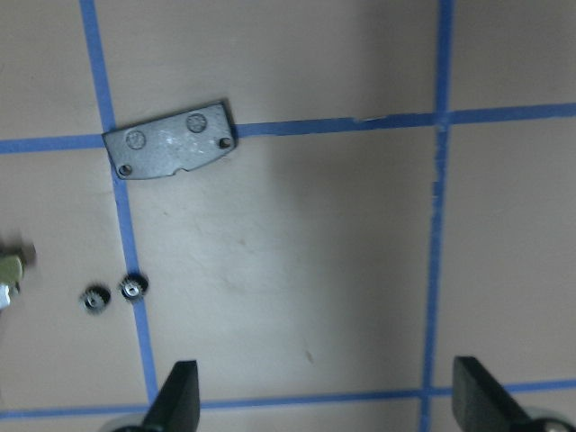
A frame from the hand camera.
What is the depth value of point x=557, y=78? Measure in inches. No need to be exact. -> 12 inches.
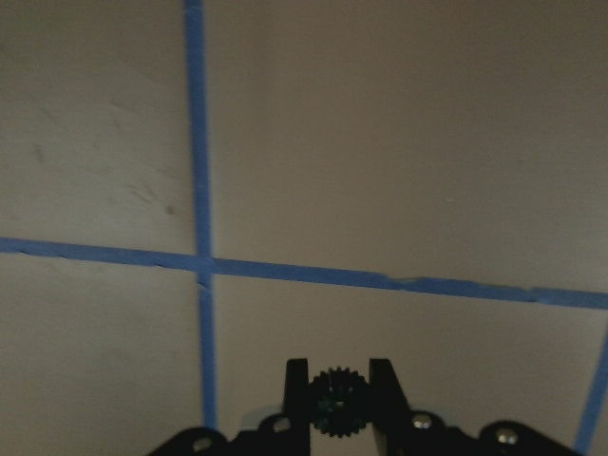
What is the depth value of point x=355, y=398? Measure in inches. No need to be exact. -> 6 inches.
